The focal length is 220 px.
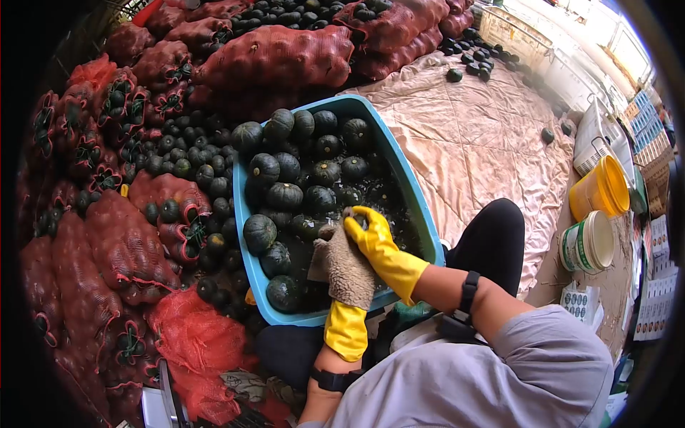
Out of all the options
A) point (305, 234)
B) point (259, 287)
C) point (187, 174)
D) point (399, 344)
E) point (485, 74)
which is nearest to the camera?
point (399, 344)

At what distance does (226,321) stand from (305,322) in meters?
0.416

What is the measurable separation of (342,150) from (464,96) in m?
0.831

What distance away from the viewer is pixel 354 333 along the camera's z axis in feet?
1.151

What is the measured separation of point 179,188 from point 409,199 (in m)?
0.893

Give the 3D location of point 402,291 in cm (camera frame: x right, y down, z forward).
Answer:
(9.6, 14.8, 37.6)

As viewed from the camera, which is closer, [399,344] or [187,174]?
[399,344]

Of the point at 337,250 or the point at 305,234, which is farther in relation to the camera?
the point at 305,234

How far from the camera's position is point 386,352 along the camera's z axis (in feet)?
1.228

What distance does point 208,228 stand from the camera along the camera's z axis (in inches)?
31.12

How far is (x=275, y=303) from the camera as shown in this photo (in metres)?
0.463

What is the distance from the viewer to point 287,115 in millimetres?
540

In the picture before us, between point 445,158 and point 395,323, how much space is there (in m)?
0.690

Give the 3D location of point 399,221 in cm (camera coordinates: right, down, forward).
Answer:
(12.6, 2.8, 55.0)

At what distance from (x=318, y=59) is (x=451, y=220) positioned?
2.818 ft

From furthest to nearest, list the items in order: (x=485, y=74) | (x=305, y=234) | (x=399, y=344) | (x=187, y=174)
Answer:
(x=485, y=74)
(x=187, y=174)
(x=305, y=234)
(x=399, y=344)

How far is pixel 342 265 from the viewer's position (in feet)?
1.314

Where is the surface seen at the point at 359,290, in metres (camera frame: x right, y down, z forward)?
(0.018, 0.148, 0.387)

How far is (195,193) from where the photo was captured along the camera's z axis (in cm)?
75.7

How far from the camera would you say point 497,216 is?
376mm

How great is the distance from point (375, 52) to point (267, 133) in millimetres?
755

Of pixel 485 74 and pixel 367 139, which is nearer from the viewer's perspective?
pixel 367 139

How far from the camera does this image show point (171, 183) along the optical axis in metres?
0.725
